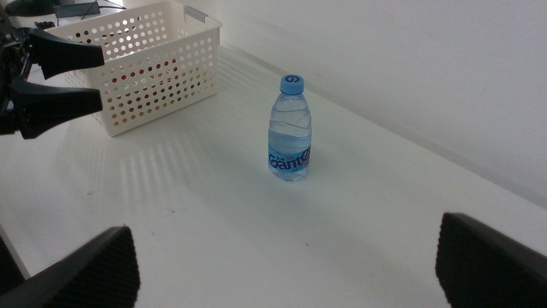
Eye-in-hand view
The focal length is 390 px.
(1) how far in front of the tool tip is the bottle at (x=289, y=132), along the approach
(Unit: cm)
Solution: 42.0
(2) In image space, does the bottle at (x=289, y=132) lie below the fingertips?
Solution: no
